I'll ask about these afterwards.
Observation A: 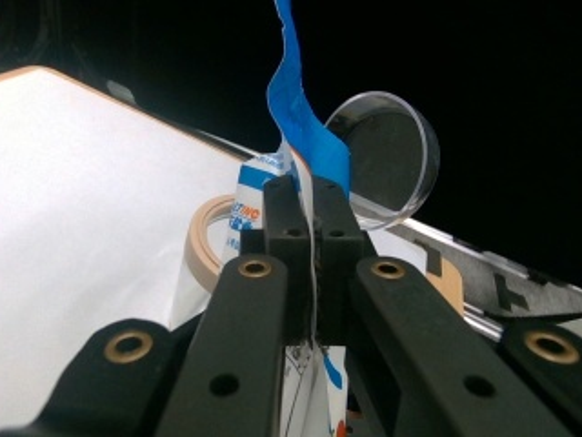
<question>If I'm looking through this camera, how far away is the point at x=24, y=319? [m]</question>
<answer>Roughly 0.243 m</answer>
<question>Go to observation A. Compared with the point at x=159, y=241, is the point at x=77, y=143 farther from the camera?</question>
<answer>Yes</answer>
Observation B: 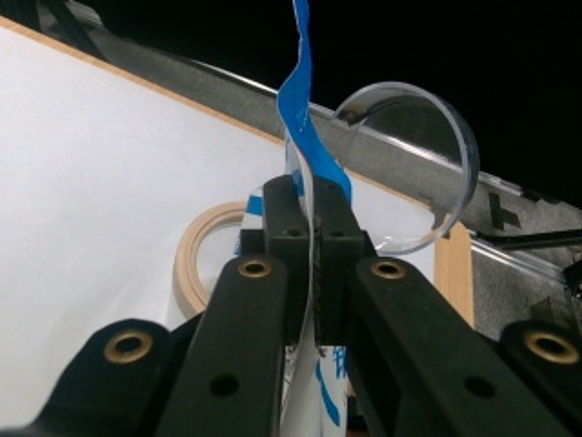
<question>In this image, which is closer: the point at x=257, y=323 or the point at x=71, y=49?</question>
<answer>The point at x=257, y=323</answer>
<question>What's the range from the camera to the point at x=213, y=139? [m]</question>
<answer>Roughly 0.377 m</answer>
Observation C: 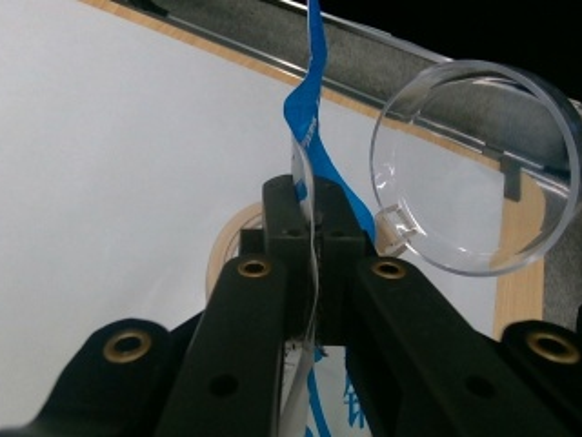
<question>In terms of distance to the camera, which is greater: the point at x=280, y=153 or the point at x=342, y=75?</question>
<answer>The point at x=342, y=75</answer>
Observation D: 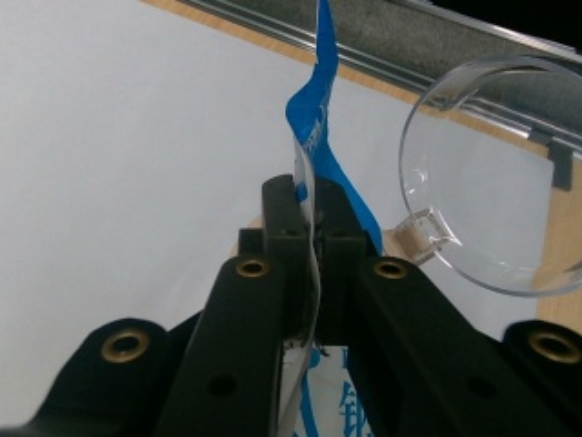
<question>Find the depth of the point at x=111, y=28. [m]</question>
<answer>Roughly 0.324 m</answer>
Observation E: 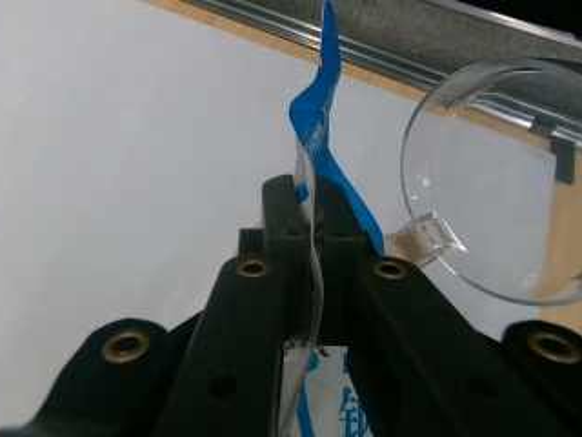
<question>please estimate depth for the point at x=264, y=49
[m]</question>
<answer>Roughly 0.328 m</answer>
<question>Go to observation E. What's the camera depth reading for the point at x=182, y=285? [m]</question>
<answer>Roughly 0.249 m</answer>
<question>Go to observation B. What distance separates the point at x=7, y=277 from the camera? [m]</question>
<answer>Roughly 0.243 m</answer>
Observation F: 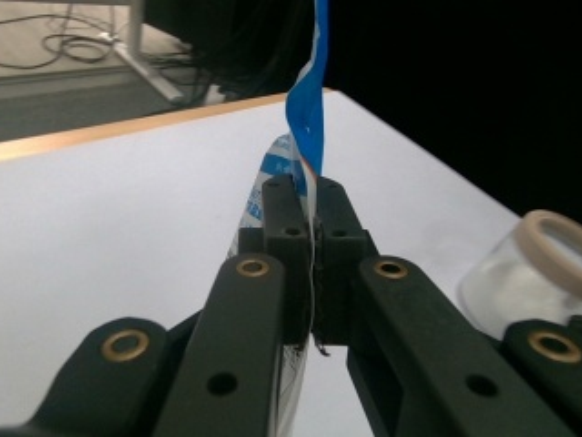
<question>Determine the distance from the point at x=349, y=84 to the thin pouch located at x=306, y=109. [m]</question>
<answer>Roughly 1.536 m</answer>
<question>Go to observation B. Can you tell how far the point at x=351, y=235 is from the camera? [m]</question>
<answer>Roughly 0.087 m</answer>
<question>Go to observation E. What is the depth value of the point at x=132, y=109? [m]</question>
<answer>Roughly 0.291 m</answer>
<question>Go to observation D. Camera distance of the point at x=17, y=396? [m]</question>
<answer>Roughly 0.214 m</answer>
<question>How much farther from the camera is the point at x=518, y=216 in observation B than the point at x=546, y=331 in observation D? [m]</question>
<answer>1.502 m</answer>
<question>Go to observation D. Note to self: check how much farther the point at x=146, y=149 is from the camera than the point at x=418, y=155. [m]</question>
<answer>Roughly 0.127 m</answer>
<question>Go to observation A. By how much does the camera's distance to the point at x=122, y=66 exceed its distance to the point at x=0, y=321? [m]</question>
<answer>Roughly 1.183 m</answer>
